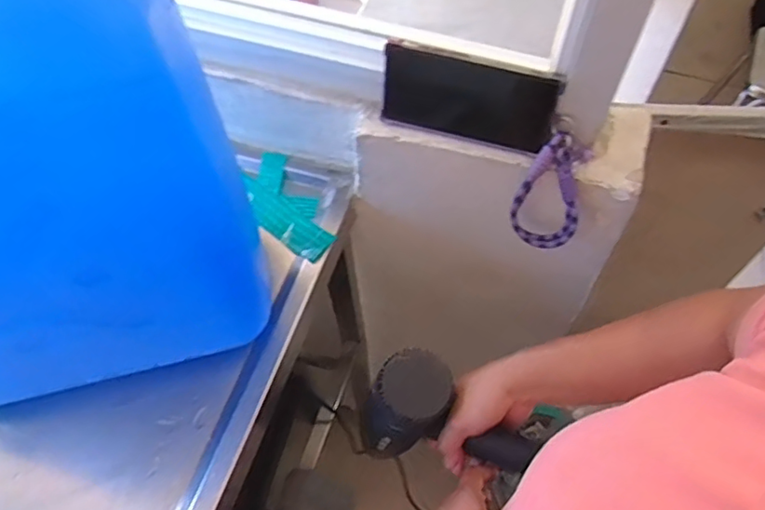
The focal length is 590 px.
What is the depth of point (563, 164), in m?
0.57
